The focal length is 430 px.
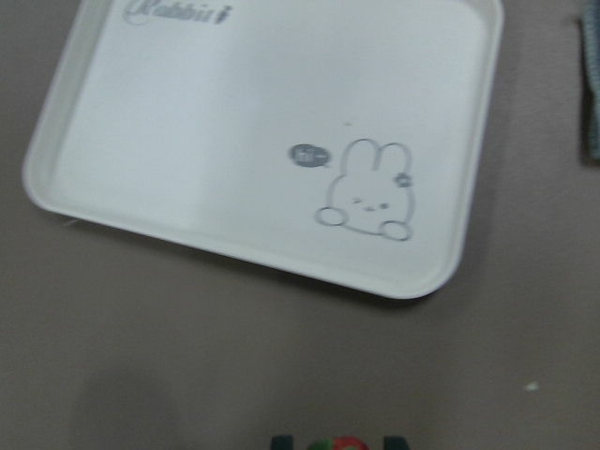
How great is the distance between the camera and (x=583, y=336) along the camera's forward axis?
0.243 m

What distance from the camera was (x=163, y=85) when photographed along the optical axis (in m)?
0.325

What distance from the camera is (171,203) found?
304 millimetres

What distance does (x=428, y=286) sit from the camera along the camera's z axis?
0.834 ft

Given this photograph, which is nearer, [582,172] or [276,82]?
[582,172]

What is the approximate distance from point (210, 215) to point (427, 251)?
0.476 feet

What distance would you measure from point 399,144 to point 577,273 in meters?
0.129

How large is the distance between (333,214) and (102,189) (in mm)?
171

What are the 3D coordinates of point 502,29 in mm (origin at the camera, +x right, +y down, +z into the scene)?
(134, -129, 287)

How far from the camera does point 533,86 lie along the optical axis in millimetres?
276

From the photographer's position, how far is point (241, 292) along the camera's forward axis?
11.18 inches

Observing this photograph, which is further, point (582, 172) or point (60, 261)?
point (60, 261)

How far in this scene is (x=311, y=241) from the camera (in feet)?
0.920

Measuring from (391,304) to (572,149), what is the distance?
0.145 meters

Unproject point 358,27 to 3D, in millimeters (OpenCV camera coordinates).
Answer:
(40, -138, 305)

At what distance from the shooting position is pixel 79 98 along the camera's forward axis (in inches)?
13.22

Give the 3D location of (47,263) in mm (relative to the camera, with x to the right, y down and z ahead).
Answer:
(-184, 29, 314)

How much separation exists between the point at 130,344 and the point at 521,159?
10.99 inches

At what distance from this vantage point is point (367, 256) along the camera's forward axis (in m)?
0.272

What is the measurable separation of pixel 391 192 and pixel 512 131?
0.276ft

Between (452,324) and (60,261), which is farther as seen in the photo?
(60,261)
